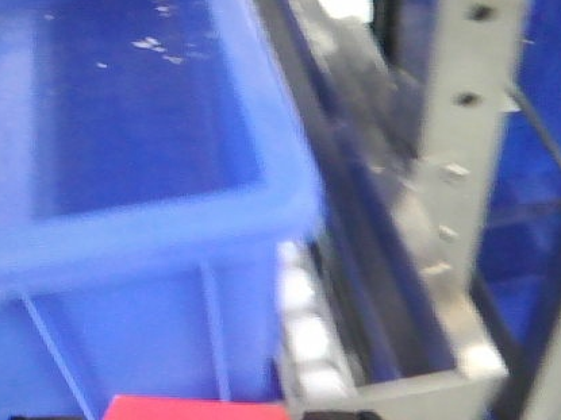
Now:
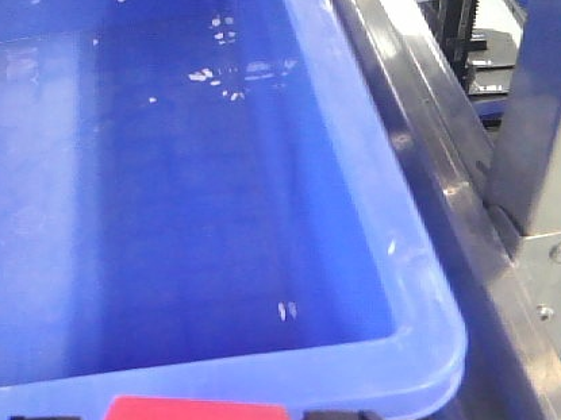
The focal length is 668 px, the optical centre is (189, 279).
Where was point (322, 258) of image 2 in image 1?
[236, 168]
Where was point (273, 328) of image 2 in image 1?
hidden
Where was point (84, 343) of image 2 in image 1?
hidden
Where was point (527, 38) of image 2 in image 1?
out of view
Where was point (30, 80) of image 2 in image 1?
out of view
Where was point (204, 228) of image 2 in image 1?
[149, 172]
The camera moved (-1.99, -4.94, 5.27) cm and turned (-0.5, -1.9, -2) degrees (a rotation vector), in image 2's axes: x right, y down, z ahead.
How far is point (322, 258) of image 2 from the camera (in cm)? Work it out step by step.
Match in image 1: (236, 168)
Lens distortion: small
Without the rotation = (236, 168) rotated by (0.5, 1.9, 2) degrees = (262, 164)
Parallax in y = 164 - 258 = -94 px
Pixels from centre = 164 - 279 = -115 px
Depth = (focal length * move down - pixels from centre * move ahead) / parallax = (668 * (-4.94) - (-115) * 5.27) / (-94) = (-3299.92 - (-606.05)) / (-94) = -2693.87 / (-94) = 28.7 cm
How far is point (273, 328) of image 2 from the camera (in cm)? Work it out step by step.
Match in image 1: hidden, so can't triangulate
Depth by eye ~ 37.6 cm
